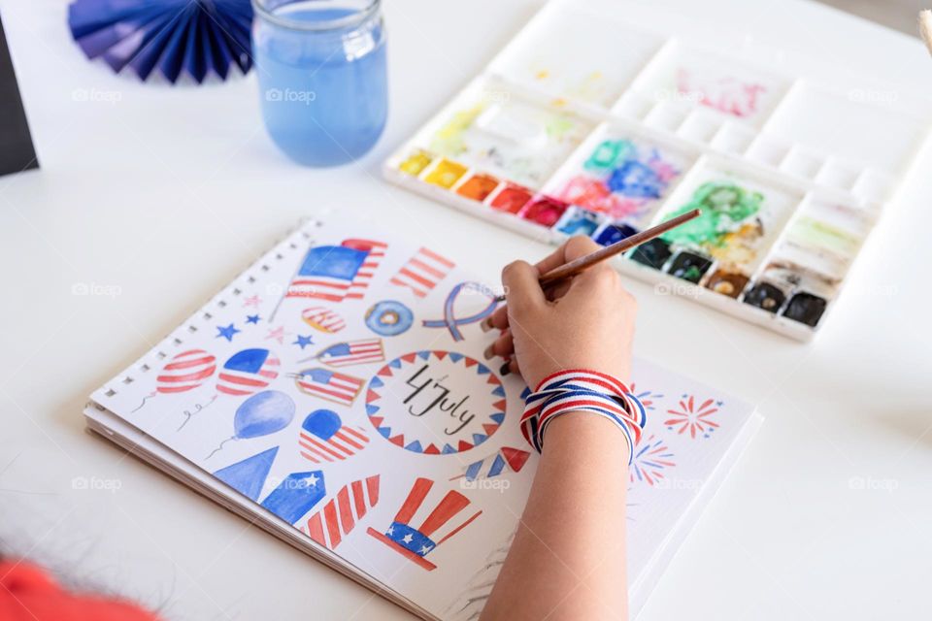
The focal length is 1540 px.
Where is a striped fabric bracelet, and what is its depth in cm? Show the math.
Position in the image: (582, 400)
Edges: (524, 404), (643, 405)
Size in the image = √((643 − 524)² + (405 − 404)²) = 119 px
True size ≈ 6.1 cm
Distance = focal length × true size ÷ size in the image = 1540 × 6.1 ÷ 119 = 78.9 cm
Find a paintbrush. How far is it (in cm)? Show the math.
Position in the image: (611, 250)
Edges: (498, 299), (700, 212)
Size in the image = √((700 − 498)² + (299 − 212)²) = 220 px
True size ≈ 11.9 cm
Distance = focal length × true size ÷ size in the image = 1540 × 11.9 ÷ 220 = 83.3 cm
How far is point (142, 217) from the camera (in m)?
0.939
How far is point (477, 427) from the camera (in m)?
0.813
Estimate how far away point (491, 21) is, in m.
1.106
